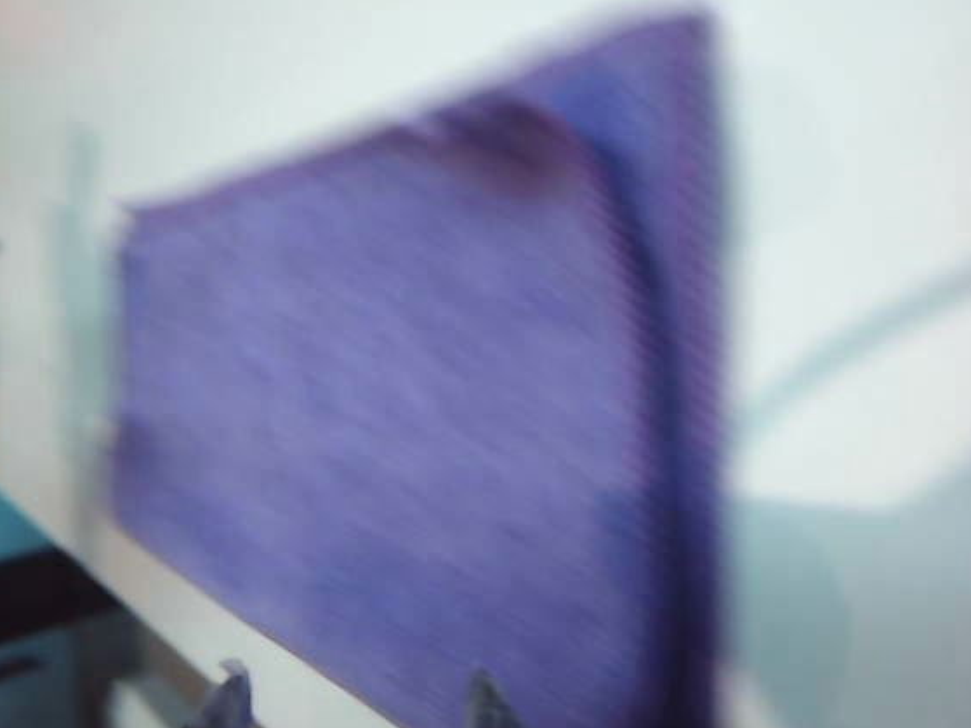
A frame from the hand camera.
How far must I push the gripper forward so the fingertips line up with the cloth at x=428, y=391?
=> 9 cm
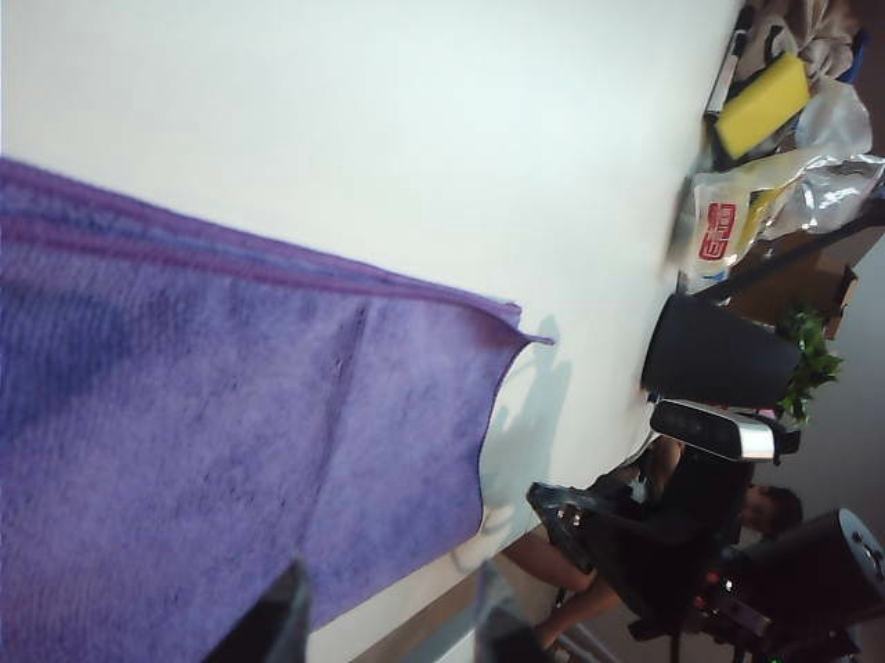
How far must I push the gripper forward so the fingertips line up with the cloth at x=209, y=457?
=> 8 cm
